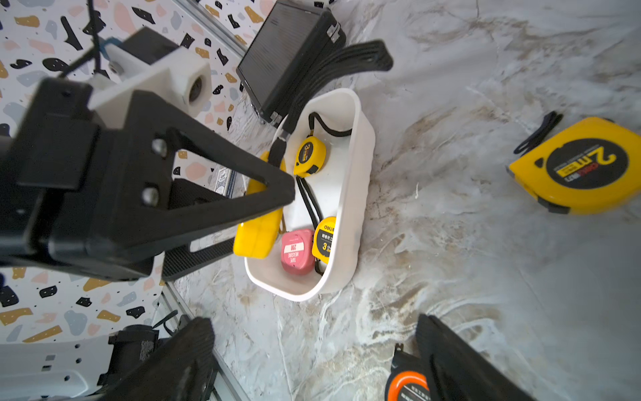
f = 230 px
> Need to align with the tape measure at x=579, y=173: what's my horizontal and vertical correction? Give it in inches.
6.8 inches right and 1.4 inches up.
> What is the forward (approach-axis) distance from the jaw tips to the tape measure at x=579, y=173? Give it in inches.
~3.1 inches.
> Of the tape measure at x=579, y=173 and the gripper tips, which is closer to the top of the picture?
The tape measure at x=579, y=173.
